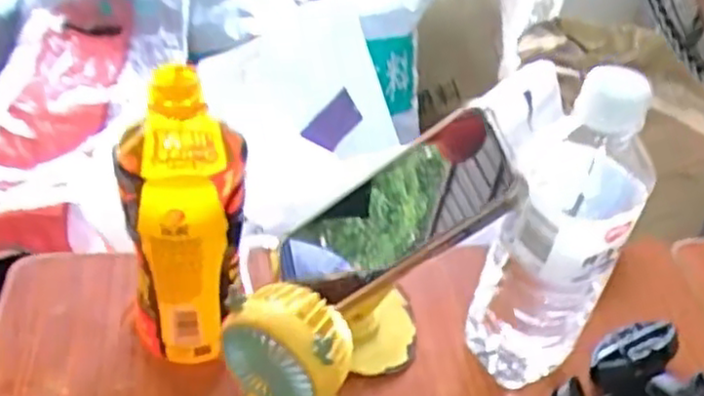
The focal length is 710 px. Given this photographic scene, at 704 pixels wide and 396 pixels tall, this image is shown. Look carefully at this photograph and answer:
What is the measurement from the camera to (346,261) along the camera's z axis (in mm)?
488

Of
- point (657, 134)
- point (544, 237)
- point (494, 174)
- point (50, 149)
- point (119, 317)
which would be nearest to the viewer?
point (544, 237)

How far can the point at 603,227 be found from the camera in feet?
1.212

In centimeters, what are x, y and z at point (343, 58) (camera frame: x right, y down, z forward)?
(-1.2, -19.7, 99.5)

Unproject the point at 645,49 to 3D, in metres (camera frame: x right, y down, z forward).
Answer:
(0.513, -0.261, 1.236)

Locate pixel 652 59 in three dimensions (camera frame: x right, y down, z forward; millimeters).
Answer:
(527, -242, 1236)

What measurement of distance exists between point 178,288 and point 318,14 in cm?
73.6

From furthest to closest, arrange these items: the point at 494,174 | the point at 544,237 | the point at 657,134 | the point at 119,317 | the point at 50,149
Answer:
the point at 657,134 > the point at 50,149 > the point at 119,317 > the point at 494,174 > the point at 544,237

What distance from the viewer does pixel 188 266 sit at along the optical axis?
39.4cm

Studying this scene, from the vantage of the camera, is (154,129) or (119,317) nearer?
(154,129)

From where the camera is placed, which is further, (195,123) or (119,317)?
(119,317)

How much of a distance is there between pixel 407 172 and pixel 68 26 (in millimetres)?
822

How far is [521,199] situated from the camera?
14.82 inches

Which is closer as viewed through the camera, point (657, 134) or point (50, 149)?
point (50, 149)

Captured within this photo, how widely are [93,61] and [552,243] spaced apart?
832 millimetres

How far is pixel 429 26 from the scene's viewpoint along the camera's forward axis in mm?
1198

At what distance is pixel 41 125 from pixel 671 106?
0.954 m

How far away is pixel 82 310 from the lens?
485mm

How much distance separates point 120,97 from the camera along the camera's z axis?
37.02 inches

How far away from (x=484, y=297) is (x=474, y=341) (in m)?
0.035

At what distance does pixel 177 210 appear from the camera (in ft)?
1.190

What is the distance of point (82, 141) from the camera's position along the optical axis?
2.914 feet

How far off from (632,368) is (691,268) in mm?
160
